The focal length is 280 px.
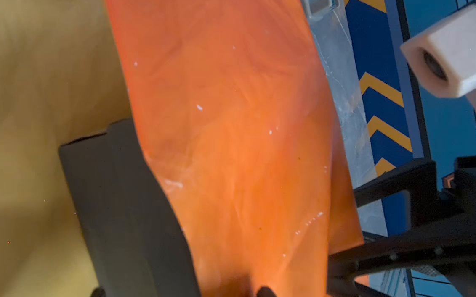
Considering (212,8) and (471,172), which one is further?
(471,172)

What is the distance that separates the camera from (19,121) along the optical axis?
102mm

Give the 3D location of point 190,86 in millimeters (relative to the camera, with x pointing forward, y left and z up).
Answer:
(80, 14, 17)

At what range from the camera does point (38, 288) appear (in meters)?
0.103

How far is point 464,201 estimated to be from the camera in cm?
18.2

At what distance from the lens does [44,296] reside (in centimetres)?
10.5

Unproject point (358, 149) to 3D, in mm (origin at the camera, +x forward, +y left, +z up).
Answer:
(509, -190, 0)

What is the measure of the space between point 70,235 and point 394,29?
62.8 cm

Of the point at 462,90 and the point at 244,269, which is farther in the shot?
the point at 462,90

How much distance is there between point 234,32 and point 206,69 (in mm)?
23

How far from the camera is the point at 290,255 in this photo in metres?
0.124

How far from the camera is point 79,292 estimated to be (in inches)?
4.59

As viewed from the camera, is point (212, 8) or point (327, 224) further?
point (327, 224)

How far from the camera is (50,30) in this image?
0.116 metres

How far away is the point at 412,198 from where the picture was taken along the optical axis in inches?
8.07

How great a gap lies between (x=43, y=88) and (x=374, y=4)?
0.619 m

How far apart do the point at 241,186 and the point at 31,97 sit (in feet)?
0.311
